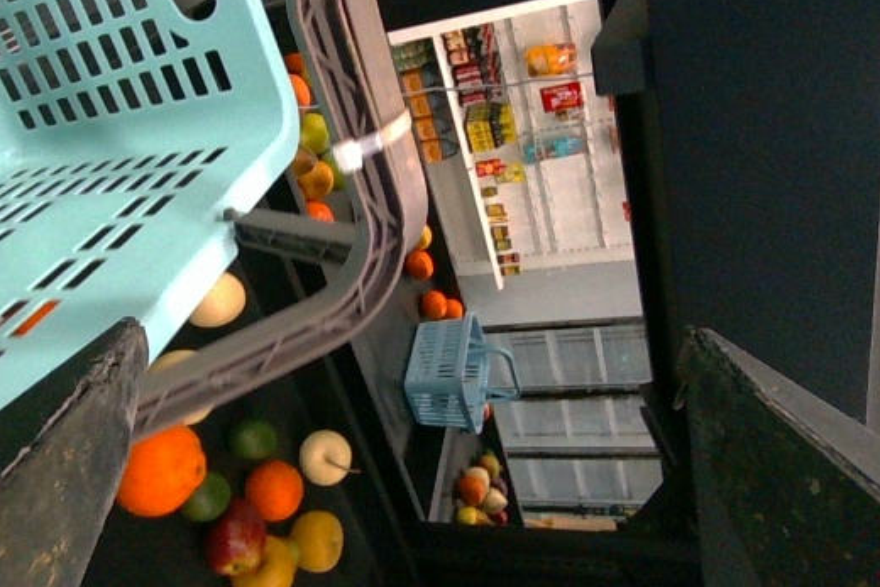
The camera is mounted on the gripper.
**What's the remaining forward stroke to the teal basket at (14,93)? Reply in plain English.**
Projected onto the approach axis, the distance from the fingertips to the teal basket at (14,93) comes to 32.6 centimeters.

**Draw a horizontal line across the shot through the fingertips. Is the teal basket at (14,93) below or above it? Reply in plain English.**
The teal basket at (14,93) appears above the fingertips in the shot.

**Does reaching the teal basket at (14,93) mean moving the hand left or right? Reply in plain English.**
To center on the teal basket at (14,93), the arm must translate left.

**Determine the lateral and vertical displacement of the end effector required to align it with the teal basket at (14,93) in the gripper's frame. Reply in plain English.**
The in-plane displacement from the gripper axis to the teal basket at (14,93) amounts to 22.2 centimeters to the left and 8.4 centimeters down.

